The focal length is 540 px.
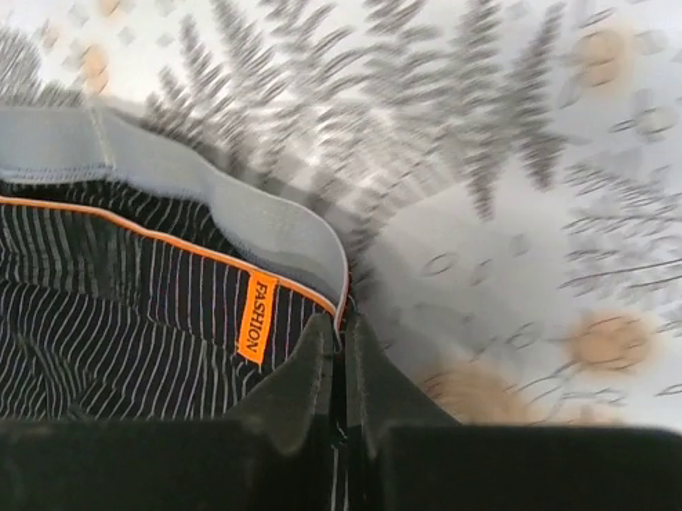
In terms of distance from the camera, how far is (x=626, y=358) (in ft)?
0.519

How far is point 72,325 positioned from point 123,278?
0.041 m

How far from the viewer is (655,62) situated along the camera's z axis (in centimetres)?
13.6

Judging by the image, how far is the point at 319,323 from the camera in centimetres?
13.1

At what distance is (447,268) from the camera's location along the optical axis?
0.174 meters

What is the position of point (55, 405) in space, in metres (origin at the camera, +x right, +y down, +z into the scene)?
(-0.134, 0.070, 0.254)

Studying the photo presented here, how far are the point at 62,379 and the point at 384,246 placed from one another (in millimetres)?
168

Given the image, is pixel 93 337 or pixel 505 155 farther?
pixel 93 337

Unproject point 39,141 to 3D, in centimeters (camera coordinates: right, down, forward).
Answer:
(-12.5, -4.7, 22.5)

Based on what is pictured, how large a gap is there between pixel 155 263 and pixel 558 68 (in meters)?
0.157

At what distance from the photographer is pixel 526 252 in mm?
162

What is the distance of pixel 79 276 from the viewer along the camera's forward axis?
23.2 cm

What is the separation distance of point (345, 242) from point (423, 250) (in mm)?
28

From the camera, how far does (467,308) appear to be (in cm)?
17.5

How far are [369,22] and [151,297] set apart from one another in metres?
0.133

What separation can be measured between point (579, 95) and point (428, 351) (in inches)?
3.63

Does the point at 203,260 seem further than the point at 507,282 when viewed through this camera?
Yes

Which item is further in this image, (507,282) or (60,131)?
(60,131)

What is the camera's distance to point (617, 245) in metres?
0.151

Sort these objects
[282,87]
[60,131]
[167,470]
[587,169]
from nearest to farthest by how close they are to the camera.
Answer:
[167,470], [587,169], [282,87], [60,131]

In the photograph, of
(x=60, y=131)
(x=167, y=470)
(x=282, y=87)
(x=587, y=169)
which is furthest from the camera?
(x=60, y=131)

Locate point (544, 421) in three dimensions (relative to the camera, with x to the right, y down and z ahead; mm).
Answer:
(66, 54, 174)

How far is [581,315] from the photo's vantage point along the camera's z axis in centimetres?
16.0
